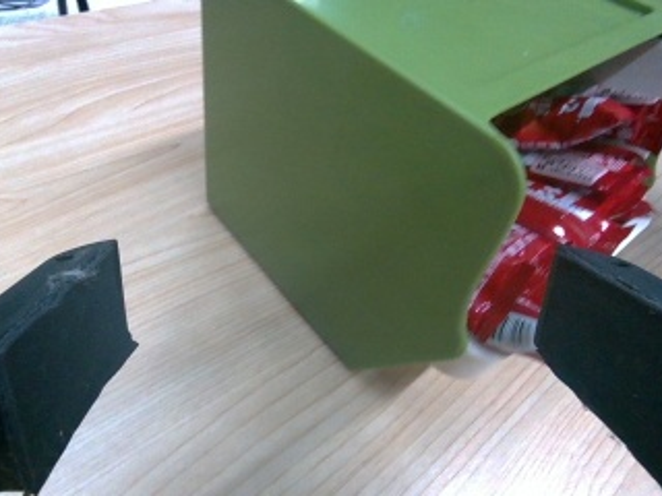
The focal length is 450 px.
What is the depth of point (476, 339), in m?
0.14
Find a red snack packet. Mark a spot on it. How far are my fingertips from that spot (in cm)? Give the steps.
Where the fingertips would meet: pixel (328, 278), depth ≈ 11.4 cm
Red snack packet: pixel (555, 122), depth ≈ 17.5 cm
Ahead = object depth - fingertip depth = 17.5 - 11.4 = 6.1 cm
Right of the fingertips ≈ 9.4 cm
Down from the fingertips ≈ -5.7 cm
Distance = √(ahead² + right² + down²) = √(6.1² + 9.4² + (-5.7)²) = 12.6 cm
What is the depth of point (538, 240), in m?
0.15
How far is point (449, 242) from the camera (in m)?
0.12
